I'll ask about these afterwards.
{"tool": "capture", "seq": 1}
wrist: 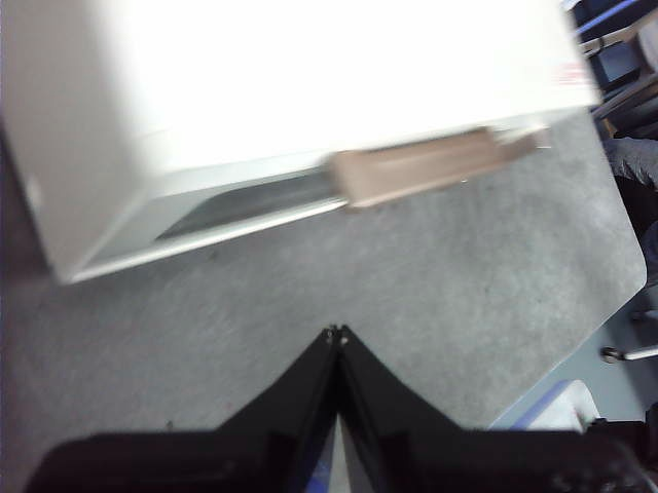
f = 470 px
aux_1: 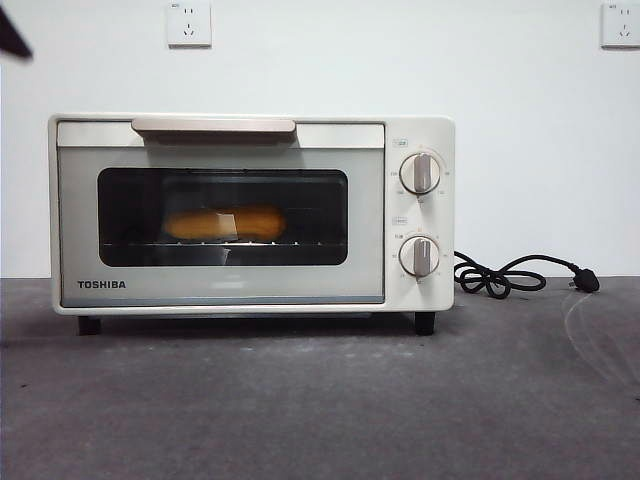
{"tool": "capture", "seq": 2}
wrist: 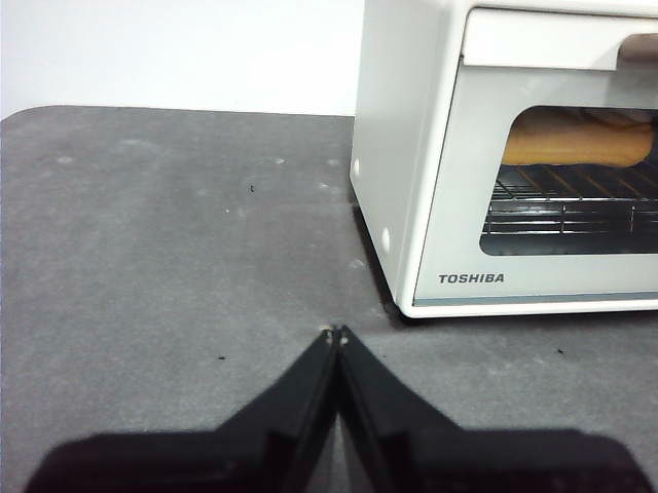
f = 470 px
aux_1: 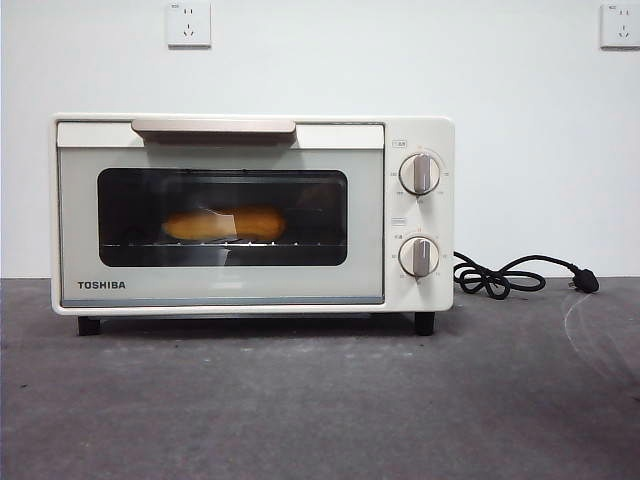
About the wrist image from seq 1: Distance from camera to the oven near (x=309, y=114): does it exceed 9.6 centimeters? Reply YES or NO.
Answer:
YES
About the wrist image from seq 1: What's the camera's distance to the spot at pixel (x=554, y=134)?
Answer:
77.6 centimeters
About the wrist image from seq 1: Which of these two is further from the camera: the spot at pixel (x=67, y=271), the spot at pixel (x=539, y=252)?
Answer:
the spot at pixel (x=539, y=252)
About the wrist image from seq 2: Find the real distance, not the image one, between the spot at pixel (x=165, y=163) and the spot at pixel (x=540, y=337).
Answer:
42.3 centimeters
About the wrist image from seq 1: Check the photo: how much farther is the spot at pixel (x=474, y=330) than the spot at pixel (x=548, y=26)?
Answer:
19.5 centimeters
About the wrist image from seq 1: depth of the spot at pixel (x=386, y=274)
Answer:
46.6 centimeters
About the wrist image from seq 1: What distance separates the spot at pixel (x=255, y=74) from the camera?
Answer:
16.7 centimeters
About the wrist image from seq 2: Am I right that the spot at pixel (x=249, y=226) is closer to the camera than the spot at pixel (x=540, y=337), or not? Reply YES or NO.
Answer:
NO
